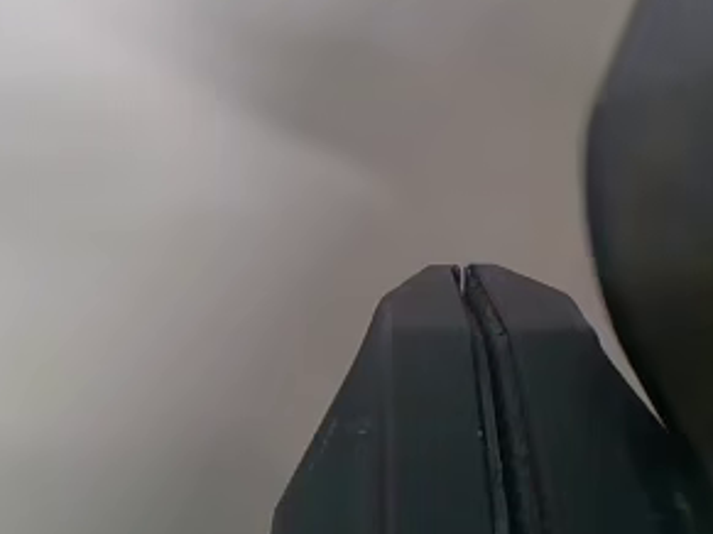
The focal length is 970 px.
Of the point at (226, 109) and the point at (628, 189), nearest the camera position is the point at (628, 189).
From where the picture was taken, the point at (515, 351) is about 3 inches away.
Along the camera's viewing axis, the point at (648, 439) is 3 inches out.
